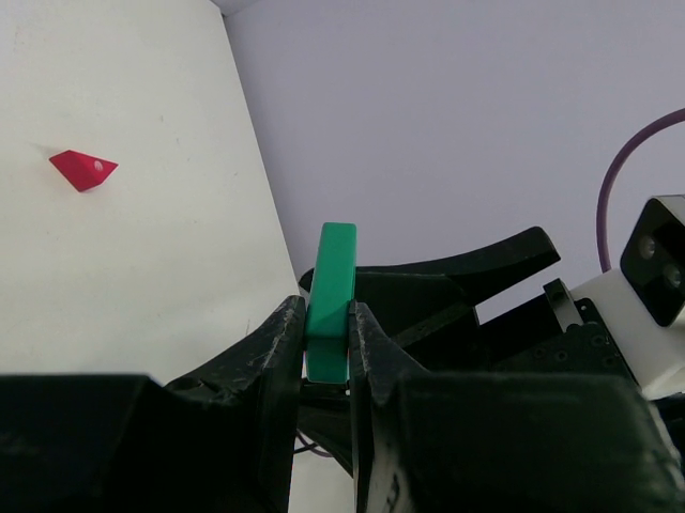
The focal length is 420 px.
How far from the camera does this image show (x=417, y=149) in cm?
81.4

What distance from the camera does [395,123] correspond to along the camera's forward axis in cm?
82.0

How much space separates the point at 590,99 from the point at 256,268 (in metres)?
0.651

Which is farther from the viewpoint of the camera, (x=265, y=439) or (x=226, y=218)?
(x=226, y=218)

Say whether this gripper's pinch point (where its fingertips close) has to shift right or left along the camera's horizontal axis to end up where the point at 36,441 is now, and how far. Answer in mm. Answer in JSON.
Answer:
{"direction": "left", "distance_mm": 17}

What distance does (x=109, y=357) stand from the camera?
1.372ft

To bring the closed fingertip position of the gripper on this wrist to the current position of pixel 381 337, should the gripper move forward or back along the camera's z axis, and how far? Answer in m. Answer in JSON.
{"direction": "back", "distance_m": 0.046}

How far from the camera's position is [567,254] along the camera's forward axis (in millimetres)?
761

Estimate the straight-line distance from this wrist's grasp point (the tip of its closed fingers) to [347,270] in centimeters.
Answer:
1.6

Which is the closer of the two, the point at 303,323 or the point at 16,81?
the point at 303,323

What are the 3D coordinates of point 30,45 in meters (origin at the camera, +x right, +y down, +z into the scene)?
(-0.314, -0.217, 0.419)

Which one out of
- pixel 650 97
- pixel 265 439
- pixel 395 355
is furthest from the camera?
pixel 650 97

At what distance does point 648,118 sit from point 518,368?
2.403 feet

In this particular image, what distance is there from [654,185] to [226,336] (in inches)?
29.39

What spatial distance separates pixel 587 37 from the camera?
711mm

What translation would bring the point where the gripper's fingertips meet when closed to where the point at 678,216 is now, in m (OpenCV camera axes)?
(0.135, -0.034, 0.011)

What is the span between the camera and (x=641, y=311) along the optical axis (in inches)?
7.09

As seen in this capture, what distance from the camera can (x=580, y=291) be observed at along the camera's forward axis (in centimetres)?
20.3

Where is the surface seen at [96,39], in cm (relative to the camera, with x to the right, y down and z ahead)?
(-30.0, -27.0, 50.7)

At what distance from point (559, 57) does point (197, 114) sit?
628 millimetres

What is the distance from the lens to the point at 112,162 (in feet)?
1.458

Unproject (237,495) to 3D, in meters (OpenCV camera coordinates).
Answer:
(-0.016, 0.036, 0.063)

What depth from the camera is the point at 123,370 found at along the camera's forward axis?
42.9 cm

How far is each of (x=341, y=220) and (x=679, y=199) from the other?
0.723m

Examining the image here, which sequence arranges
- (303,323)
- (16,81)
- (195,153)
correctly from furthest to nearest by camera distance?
(195,153), (16,81), (303,323)

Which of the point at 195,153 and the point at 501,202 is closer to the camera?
the point at 195,153

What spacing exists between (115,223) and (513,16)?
2.415ft
